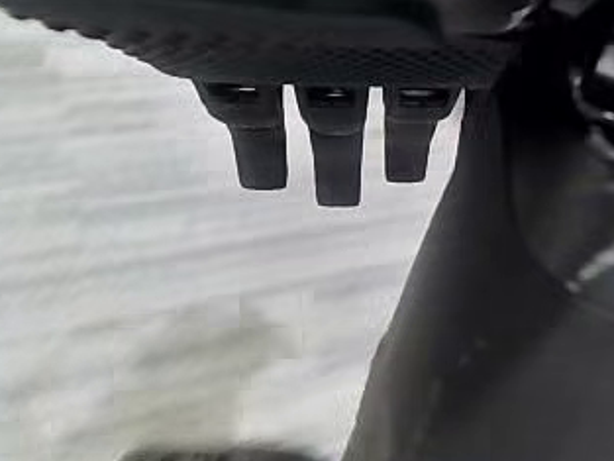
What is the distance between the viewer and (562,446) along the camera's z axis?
0.08m

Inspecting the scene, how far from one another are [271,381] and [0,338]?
0.790 feet

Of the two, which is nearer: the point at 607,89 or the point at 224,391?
the point at 607,89

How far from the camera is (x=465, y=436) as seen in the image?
0.09 meters

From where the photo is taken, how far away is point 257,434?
584 millimetres

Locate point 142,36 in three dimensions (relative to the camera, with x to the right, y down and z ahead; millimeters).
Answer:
(-19, -23, 72)

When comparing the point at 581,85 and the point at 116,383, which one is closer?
the point at 581,85

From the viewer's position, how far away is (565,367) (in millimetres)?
73

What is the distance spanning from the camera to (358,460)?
0.11 metres

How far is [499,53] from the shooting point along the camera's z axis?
7.2 cm

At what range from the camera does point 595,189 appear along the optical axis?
0.208ft

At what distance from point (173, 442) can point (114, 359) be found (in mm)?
93

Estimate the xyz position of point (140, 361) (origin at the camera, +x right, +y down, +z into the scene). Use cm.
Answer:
(-15.1, 12.0, 59.0)

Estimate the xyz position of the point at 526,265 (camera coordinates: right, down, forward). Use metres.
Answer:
(0.027, 0.004, 0.070)

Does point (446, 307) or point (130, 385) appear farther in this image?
point (130, 385)

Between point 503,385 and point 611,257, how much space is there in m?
0.02

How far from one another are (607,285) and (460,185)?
0.02 metres

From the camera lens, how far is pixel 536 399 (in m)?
0.08

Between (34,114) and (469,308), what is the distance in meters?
0.63

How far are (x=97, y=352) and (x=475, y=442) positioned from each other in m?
0.55

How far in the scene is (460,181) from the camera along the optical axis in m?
0.08
